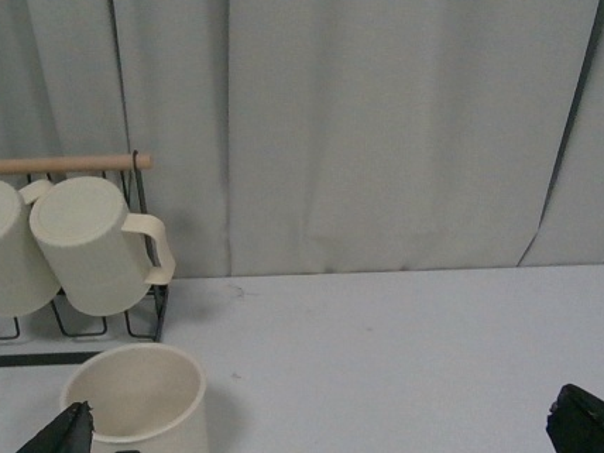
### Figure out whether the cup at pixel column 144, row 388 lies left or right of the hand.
left

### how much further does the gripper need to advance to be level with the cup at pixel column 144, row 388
24.8 centimeters

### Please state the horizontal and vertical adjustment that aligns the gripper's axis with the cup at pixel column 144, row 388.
9.0 centimeters to the left; 21.3 centimeters down

